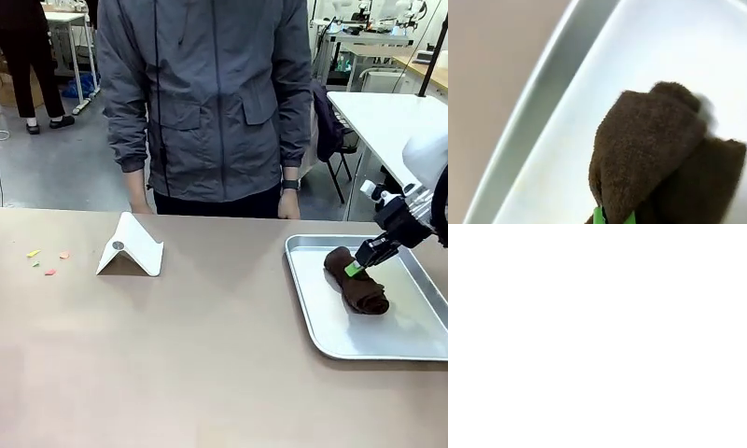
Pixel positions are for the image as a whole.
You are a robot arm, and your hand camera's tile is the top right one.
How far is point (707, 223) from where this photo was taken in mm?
135

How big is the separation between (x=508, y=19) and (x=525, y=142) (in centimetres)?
11.6

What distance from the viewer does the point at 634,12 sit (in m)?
0.179

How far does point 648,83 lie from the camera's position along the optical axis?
0.572ft

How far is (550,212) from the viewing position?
0.211 metres

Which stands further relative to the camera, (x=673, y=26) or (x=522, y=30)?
(x=522, y=30)

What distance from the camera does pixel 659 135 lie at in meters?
0.134

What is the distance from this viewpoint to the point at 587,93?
19.6cm

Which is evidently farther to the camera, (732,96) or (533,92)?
(533,92)

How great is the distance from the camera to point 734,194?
0.475 feet

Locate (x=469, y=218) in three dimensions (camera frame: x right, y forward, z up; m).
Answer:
(-0.120, 0.228, -0.099)

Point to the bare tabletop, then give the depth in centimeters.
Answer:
[457,68], 27.7 centimeters

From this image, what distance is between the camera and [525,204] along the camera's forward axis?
225 mm

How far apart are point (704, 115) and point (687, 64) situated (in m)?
0.032

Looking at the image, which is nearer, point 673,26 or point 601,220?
point 601,220

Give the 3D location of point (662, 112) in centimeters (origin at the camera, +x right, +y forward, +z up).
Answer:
(3.3, 13.9, 0.0)

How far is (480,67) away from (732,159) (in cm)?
23.2

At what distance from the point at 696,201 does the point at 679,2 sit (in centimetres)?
11.8
